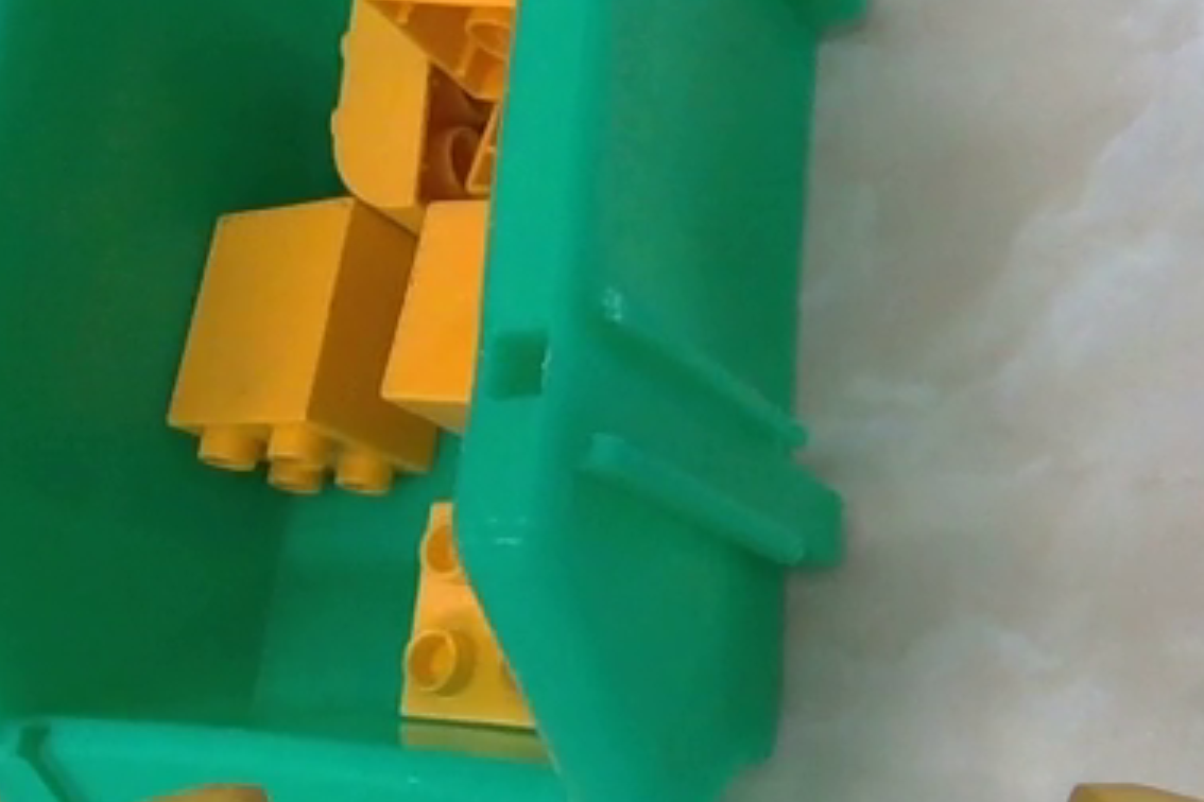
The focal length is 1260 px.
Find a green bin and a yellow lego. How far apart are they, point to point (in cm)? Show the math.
Green bin: pixel (122, 619), depth ~ 19.9 cm
Yellow lego: pixel (304, 281), depth ~ 20.3 cm
Offset in the image plane ~ 6.1 cm
Depth offset = 20.3 - 19.9 = 0.4 cm
Straight-line distance = sqrt(offset in the image plane**2 + depth offset**2) = sqrt(6.1**2 + 0.4**2) = 6.1 cm
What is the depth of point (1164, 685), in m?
0.153
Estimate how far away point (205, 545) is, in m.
0.214
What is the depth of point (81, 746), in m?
0.178
